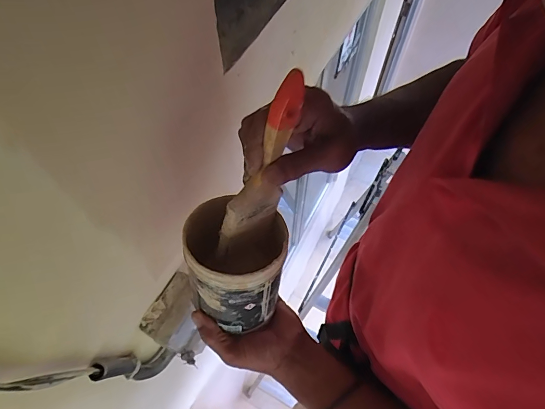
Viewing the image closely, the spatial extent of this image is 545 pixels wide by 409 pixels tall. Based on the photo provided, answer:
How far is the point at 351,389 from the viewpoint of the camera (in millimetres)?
403

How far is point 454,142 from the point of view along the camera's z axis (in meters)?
0.26

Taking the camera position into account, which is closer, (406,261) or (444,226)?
(444,226)

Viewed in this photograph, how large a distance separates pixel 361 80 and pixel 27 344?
1.53 meters

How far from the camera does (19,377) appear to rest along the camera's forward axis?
1.254 ft

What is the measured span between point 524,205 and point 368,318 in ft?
0.76

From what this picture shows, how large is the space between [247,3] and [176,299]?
49.4 centimetres

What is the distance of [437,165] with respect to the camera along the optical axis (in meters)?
0.27

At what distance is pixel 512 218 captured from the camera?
189 millimetres

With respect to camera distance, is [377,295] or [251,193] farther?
[377,295]

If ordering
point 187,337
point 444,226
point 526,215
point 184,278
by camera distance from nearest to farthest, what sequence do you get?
1. point 526,215
2. point 444,226
3. point 184,278
4. point 187,337

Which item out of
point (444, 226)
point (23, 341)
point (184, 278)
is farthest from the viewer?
point (184, 278)

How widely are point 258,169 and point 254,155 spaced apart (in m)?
0.01

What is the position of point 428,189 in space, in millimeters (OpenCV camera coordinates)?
(117, -11, 277)

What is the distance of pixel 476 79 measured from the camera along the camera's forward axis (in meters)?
0.27

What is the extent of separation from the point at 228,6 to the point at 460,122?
0.45m

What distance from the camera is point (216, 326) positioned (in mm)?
405

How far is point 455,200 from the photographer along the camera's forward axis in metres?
0.24

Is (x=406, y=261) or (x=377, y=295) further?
(x=377, y=295)

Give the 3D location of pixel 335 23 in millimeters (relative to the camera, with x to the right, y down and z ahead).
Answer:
(149, -424, 868)

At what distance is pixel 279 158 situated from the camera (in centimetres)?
32.0

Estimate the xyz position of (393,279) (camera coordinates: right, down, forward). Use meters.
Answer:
(0.110, 0.069, 0.338)

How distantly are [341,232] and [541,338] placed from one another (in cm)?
163.5
